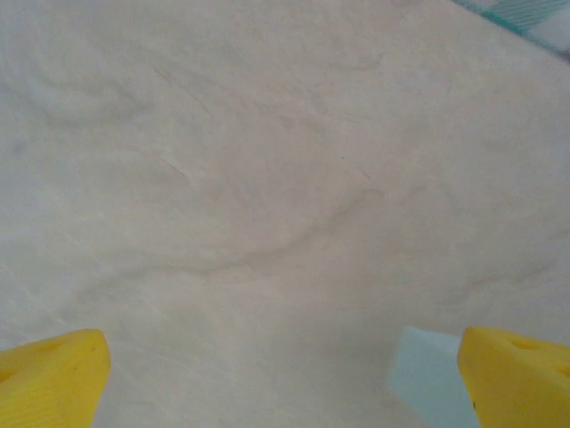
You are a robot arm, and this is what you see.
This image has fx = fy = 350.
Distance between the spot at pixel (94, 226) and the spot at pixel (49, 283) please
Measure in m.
0.041 meters
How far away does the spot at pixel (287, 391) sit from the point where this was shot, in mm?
250 millimeters
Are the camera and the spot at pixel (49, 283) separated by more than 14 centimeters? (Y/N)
Y
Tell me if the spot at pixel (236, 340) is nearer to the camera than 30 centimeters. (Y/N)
Y
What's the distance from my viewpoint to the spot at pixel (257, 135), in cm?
28.1 centimeters
